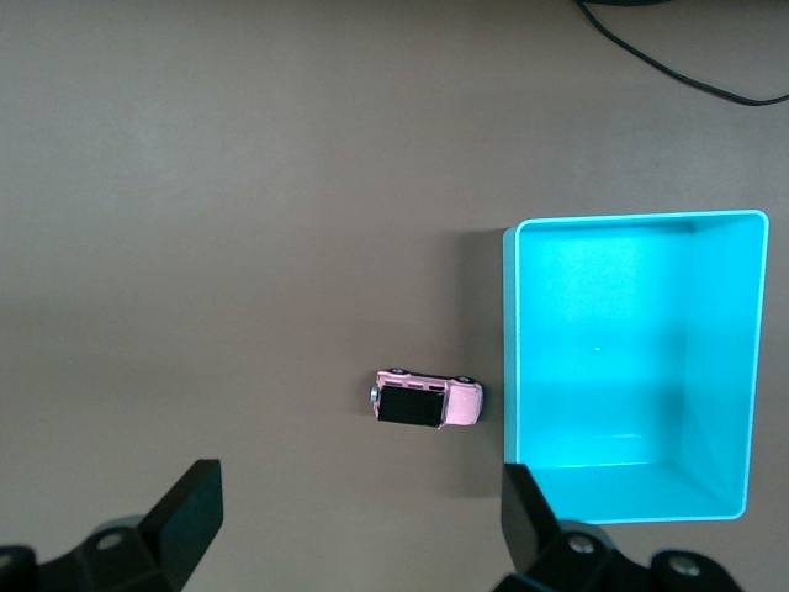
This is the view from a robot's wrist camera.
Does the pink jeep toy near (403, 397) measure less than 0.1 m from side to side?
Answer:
Yes.
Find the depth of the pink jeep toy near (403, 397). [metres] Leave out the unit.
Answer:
0.528
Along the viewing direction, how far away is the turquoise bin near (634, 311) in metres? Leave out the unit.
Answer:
0.559
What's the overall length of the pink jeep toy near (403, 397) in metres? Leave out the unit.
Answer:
0.129
